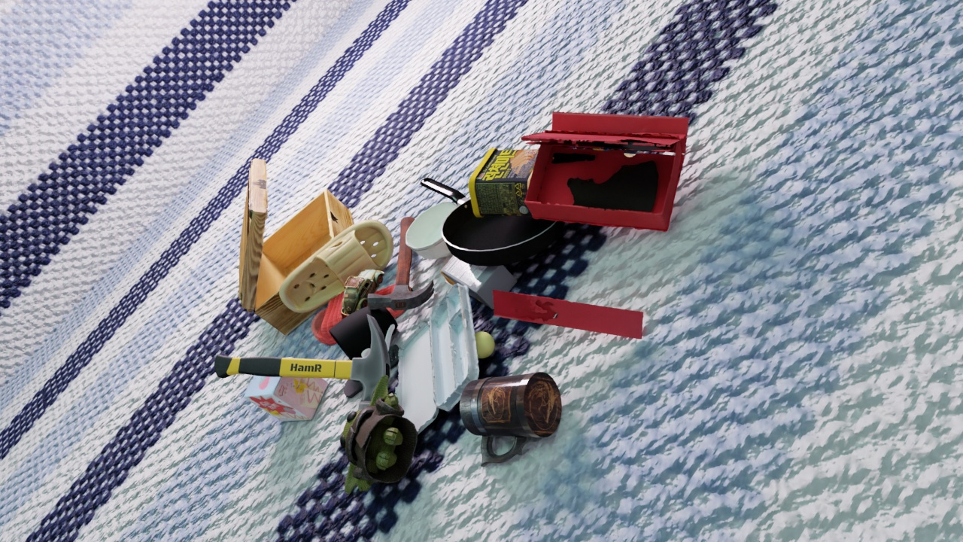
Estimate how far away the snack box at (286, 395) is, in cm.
123.0
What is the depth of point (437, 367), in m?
1.034
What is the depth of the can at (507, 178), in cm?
112.0
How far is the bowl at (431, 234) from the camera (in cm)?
127.0
